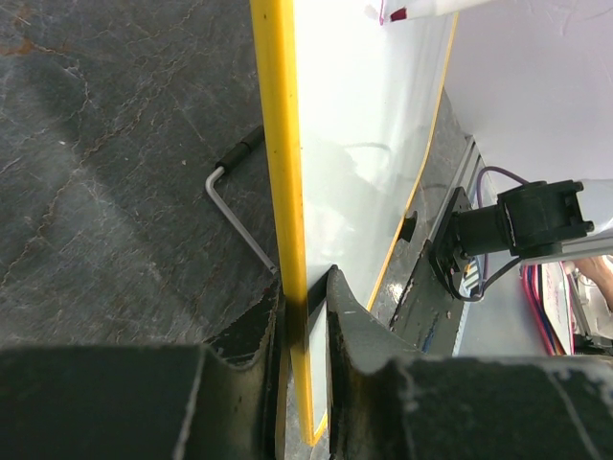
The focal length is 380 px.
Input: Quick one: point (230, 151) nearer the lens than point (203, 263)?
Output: no
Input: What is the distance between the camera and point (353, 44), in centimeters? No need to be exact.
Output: 11 centimetres
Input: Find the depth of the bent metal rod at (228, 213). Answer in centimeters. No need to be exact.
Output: 24 centimetres
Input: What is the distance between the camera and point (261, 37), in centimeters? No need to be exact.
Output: 7 centimetres
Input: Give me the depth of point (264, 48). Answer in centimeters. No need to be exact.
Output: 7 centimetres
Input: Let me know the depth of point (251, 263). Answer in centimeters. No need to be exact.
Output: 25 centimetres
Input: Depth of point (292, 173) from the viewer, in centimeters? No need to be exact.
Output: 9 centimetres
